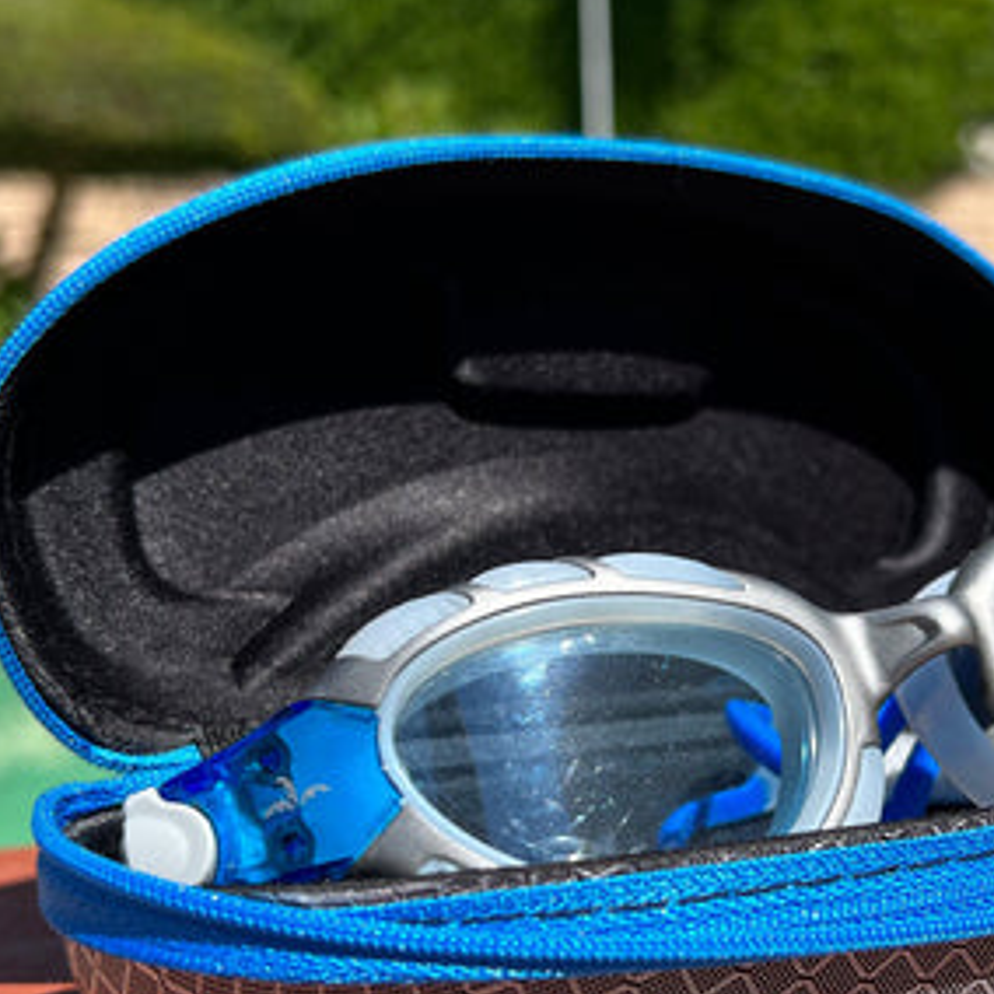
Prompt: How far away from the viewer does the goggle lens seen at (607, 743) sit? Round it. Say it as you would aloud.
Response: Thirty-seven centimetres.

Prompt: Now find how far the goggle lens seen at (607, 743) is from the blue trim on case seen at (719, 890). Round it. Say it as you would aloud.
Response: Four centimetres.

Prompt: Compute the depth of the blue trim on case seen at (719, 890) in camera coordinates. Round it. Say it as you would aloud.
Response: Thirty-three centimetres.

